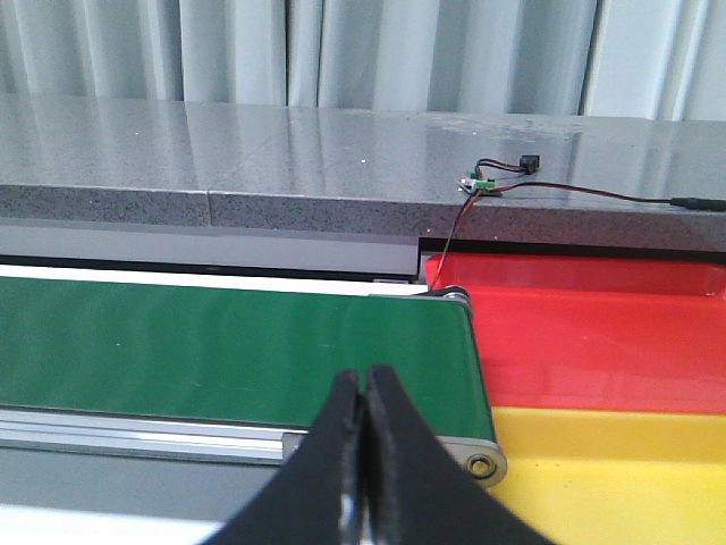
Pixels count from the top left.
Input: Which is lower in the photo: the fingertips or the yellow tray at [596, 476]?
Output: In the photo, the yellow tray at [596, 476] appears lower than the fingertips.
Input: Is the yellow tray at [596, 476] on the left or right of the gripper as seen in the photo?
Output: Right!
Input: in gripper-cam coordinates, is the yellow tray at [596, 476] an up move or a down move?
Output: I'd say down.
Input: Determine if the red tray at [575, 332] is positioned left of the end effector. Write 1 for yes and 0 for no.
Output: 0
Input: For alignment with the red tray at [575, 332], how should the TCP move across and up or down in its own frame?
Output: Move the gripper 19.3 cm right and 17.3 cm down.
